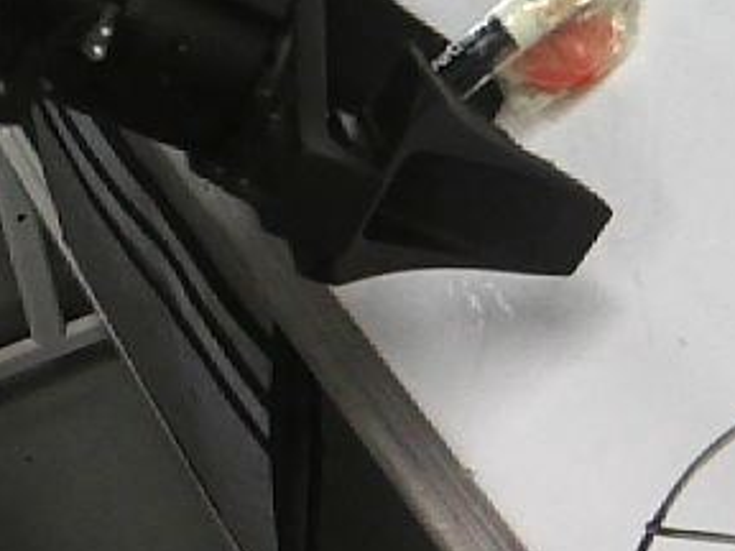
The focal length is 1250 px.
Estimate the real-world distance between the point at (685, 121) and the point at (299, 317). 132 mm.
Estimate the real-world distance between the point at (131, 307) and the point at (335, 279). 543 mm.
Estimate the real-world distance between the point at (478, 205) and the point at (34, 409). 1249 mm.
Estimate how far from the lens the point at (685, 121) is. 347 mm.
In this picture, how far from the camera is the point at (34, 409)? 1464 mm.
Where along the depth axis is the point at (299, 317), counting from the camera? 400 mm.
